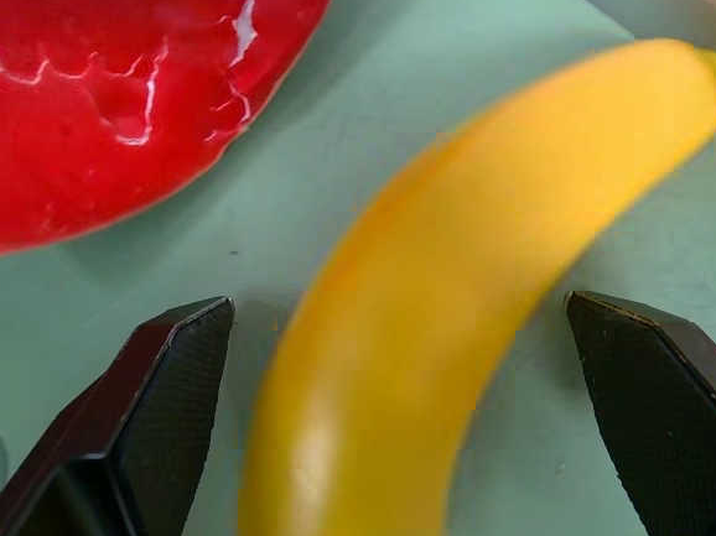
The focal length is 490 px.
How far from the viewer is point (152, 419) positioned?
64 mm

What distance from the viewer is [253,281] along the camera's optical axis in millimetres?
105

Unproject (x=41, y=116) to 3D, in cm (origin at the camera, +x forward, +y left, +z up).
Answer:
(8.7, 5.7, 2.7)

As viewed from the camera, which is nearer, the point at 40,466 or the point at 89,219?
the point at 40,466

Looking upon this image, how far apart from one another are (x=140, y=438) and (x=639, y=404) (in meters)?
0.073

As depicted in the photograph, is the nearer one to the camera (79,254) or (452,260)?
(452,260)

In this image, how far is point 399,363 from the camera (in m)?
0.079

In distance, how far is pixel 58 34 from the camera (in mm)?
86

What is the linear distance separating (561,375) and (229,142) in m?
0.087

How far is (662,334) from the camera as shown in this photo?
7.3cm

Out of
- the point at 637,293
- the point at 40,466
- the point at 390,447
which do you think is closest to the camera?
the point at 40,466

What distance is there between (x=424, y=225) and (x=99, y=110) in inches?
2.57

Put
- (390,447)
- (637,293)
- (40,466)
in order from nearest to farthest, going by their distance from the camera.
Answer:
(40,466), (390,447), (637,293)

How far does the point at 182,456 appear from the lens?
0.071 m

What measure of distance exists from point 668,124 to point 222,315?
95 millimetres

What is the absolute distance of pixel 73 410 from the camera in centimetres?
6.1

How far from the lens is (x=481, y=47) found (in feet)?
0.383

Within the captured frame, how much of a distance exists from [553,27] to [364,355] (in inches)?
3.68

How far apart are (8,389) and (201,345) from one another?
5.5cm

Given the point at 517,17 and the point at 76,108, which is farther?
the point at 517,17

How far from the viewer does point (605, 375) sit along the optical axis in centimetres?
8.5

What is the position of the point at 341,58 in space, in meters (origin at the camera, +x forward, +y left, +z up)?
(0.117, 0.004, 0.050)

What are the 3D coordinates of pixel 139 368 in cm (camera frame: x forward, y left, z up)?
(6.5, 2.9, -1.4)
